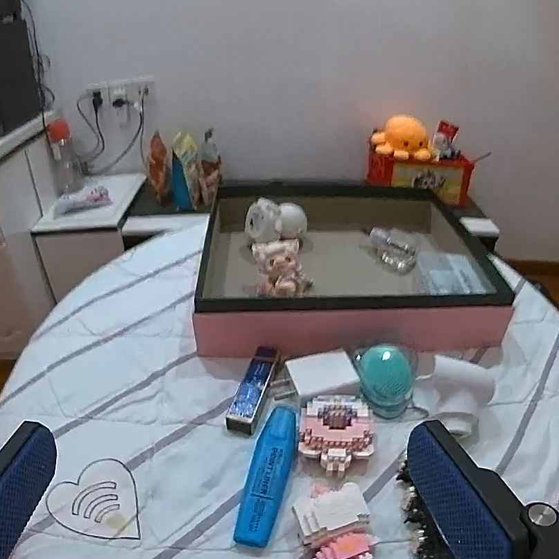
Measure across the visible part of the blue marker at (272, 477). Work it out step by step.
Actual span ≈ 2.7 cm
Opposite edges: (247, 470), (289, 482)
Span in the image = √((289 - 247)² + (482 - 470)²) = 44 px
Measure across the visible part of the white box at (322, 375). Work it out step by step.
Actual span ≈ 5.0 cm
Opposite edges: (290, 380), (356, 370)
Span in the image = √((356 - 290)² + (380 - 370)²) = 67 px
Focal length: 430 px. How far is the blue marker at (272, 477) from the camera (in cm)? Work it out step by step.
Depth = focal length · actual span / span in the image = 430 · 2.7 / 44 = 26.4 cm
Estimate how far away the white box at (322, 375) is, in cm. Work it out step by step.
Depth = focal length · actual span / span in the image = 430 · 5.0 / 67 = 32.1 cm
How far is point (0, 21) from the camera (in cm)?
96.3
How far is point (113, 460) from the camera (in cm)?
27.6
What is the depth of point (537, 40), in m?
1.03
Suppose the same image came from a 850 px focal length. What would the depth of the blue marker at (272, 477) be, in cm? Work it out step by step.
Depth = focal length · actual span / span in the image = 850 · 2.7 / 44 = 52.2 cm
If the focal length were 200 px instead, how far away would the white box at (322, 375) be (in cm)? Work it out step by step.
Depth = focal length · actual span / span in the image = 200 · 5.0 / 67 = 14.9 cm
